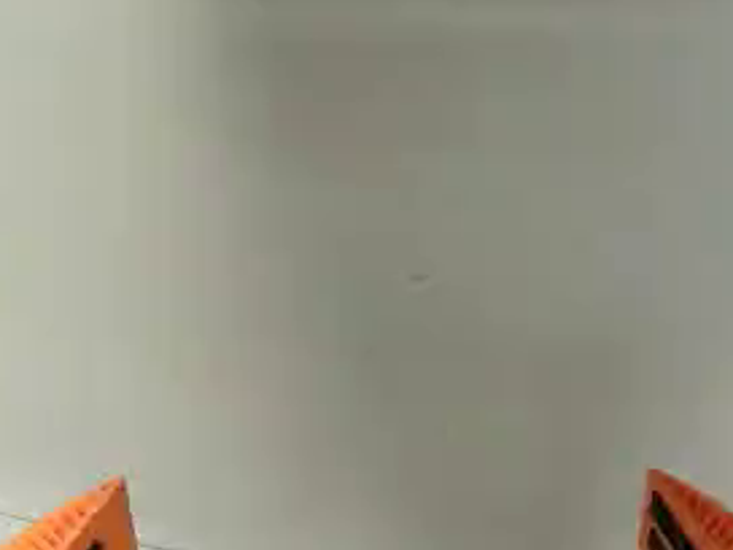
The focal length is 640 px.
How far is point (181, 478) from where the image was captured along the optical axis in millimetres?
353

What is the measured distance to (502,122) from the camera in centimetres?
23.6

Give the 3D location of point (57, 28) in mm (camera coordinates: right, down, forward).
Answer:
(-120, -95, 265)

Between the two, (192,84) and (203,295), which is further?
(203,295)

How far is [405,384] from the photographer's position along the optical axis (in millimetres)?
290

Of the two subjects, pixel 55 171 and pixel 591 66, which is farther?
pixel 55 171

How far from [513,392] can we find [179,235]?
16.2 centimetres

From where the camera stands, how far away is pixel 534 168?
0.239 m

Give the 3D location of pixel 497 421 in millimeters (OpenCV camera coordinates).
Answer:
(59, 67, 286)

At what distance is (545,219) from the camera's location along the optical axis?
0.806ft

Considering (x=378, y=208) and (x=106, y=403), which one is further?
(x=106, y=403)

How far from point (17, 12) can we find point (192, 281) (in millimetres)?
124

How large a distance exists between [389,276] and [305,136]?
6.5 cm

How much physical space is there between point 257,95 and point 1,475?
11.77 inches

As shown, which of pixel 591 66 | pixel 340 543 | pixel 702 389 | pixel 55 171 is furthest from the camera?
pixel 340 543

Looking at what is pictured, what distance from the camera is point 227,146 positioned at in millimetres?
267

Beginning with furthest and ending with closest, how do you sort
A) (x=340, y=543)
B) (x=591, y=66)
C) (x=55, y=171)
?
1. (x=340, y=543)
2. (x=55, y=171)
3. (x=591, y=66)

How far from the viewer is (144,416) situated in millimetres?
341

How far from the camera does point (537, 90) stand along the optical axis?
22.9cm

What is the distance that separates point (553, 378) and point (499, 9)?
0.474ft

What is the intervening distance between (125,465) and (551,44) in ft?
0.996

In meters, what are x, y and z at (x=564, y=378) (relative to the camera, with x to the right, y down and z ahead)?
(0.084, 0.045, 0.270)

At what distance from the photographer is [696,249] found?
235 millimetres
